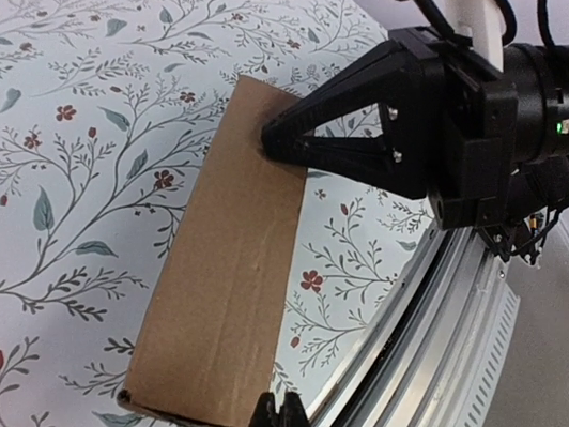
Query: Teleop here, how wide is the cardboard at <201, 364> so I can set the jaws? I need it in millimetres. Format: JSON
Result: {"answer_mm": 49}
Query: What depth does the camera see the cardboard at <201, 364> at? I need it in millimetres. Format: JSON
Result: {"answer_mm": 124}
